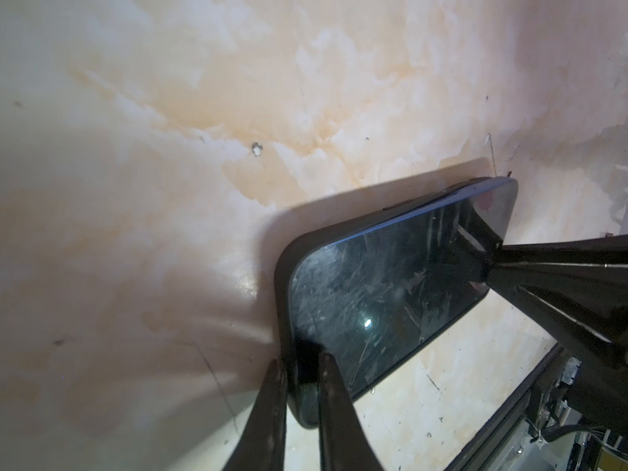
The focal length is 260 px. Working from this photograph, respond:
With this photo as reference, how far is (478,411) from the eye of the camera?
0.239 meters

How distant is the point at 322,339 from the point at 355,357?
0.022 meters

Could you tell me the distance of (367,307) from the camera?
10.4 centimetres

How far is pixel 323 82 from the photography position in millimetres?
85

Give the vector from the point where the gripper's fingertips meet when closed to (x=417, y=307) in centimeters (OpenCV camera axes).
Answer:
(5.4, -1.6, 3.1)

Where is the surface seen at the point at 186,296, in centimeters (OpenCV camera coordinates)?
(-3.6, 1.6, 7.4)

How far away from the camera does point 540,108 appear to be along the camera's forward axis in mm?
189

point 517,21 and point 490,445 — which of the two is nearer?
point 517,21

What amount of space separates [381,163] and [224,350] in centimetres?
8.7

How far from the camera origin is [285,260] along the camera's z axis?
8.6 centimetres

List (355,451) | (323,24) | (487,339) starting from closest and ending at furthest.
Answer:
1. (355,451)
2. (323,24)
3. (487,339)

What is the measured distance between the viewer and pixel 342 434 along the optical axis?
2.48 inches

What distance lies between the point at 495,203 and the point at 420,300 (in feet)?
0.217

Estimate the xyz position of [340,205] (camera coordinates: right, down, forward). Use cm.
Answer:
(1.0, -1.1, 10.0)

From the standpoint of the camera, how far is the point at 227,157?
72 mm

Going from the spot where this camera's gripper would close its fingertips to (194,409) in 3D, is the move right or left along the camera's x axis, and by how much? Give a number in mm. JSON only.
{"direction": "left", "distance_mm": 32}

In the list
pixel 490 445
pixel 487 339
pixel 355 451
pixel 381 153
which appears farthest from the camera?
pixel 490 445

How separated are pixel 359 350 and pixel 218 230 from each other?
0.236 feet

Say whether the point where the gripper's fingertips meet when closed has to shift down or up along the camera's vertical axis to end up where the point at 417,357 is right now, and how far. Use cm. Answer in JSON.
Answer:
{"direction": "down", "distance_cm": 1.9}

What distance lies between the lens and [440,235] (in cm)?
12.1

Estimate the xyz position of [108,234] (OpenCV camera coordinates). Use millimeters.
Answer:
(-49, 0, 60)

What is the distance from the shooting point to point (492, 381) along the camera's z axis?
245 mm

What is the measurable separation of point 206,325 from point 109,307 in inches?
1.00

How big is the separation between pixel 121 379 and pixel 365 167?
0.328 ft

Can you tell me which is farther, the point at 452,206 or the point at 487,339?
the point at 487,339

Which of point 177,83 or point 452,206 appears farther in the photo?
point 452,206

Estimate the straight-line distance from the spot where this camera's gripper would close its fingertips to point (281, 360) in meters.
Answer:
0.008
